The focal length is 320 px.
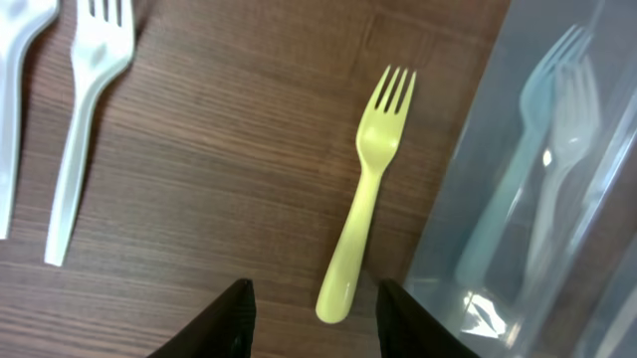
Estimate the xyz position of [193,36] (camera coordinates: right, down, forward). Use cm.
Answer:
(-6.6, -7.5, 16.7)

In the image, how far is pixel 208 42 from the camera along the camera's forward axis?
0.169 m

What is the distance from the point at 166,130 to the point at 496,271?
0.230 metres

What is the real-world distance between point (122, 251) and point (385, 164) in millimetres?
163

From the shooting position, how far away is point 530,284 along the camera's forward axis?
22.7 cm

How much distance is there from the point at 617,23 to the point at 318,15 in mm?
180

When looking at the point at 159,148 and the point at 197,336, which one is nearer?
the point at 197,336

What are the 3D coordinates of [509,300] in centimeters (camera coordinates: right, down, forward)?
(13.6, 8.6, 22.9)

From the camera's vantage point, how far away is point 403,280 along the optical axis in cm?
21.5

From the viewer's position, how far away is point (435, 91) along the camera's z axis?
189mm

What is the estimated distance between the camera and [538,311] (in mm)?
234

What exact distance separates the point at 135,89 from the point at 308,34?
96 millimetres

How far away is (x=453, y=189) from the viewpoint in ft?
0.669

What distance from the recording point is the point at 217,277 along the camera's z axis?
200mm

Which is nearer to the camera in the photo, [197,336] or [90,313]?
[197,336]

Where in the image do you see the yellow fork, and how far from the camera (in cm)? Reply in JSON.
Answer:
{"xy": [365, 192], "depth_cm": 19.5}

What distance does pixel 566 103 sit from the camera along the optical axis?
19.9 cm

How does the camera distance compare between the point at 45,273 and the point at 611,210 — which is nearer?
the point at 45,273
